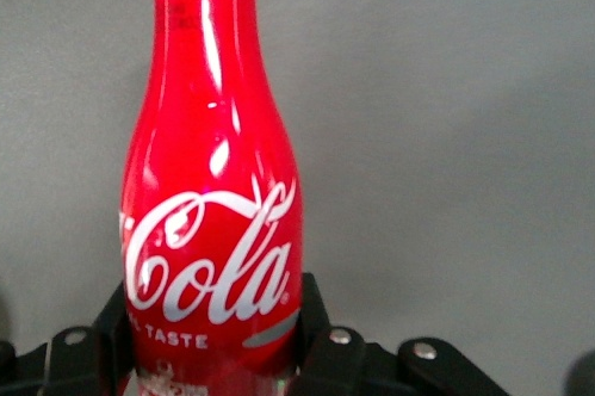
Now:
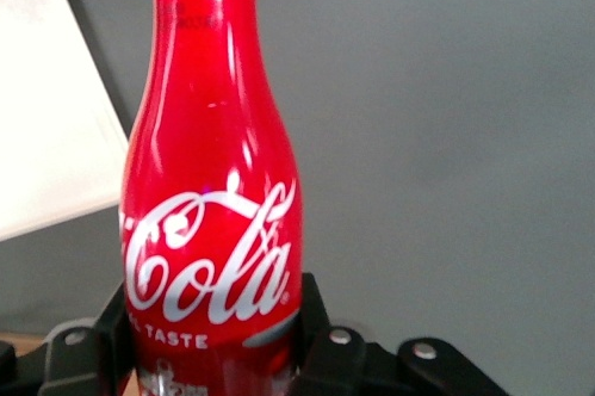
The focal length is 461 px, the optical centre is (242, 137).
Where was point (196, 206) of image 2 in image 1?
moved
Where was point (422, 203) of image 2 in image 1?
[490, 268]
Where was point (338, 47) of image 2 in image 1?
[269, 28]
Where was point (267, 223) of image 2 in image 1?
moved
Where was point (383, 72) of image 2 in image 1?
[359, 54]
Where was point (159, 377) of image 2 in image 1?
moved
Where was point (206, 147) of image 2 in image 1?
moved
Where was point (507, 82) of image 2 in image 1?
[581, 28]
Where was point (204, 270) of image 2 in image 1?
moved
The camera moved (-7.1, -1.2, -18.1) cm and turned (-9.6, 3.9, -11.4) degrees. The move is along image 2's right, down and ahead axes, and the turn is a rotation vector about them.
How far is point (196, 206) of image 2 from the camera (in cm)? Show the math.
Same point in image 1: it moved, so can't triangulate
Depth by eye ≈ 10.3 cm
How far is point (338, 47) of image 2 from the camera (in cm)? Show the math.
Same point in image 1: (269, 28)
Lens distortion: small
With the camera's turn undone = (269, 28) rotated by (9.6, -3.9, 11.4) degrees = (268, -52)
Disparity in y = -52 − 47 = -99 px
Pixels from centre = -52 − 137 = -189 px
Depth = (focal length × move down − pixels from centre × move ahead) ÷ disparity = (461 × (-1.2) − (-189) × (-18.1)) ÷ (-99) = (-553.2 − 3420.9) ÷ (-99) = -3974.1 ÷ (-99) = 40.1 cm
